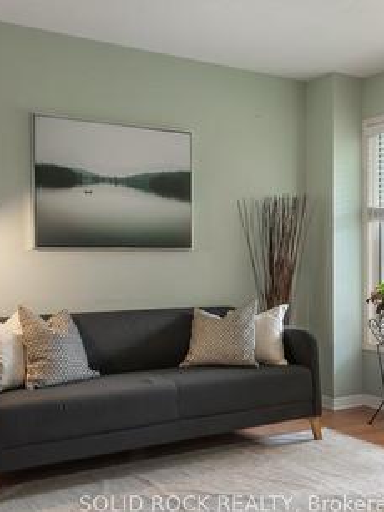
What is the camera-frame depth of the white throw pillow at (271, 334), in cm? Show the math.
Opposite edges: (274, 306), (273, 365)
Physical size across the line of sight: about 37.6 cm
Size in the image = sqrt((274 - 273)^2 + (365 - 306)^2) = 59 px
Focal length: about 620 px
Depth = focal length * physical size / size in the image = 620 * 37.6 / 59 = 395.1 cm
